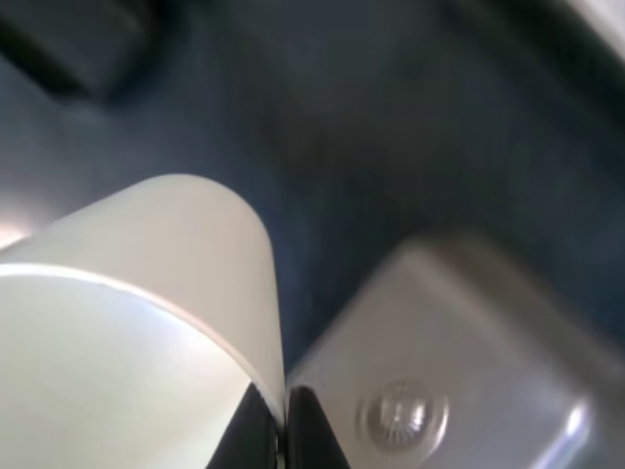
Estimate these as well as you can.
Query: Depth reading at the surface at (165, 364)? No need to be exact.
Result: approx. 124 mm
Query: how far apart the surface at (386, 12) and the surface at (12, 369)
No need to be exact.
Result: approx. 339 mm
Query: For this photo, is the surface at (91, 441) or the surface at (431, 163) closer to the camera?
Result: the surface at (91, 441)
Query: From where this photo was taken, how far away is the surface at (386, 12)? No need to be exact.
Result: approx. 349 mm
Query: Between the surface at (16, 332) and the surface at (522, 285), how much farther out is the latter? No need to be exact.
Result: approx. 286 mm
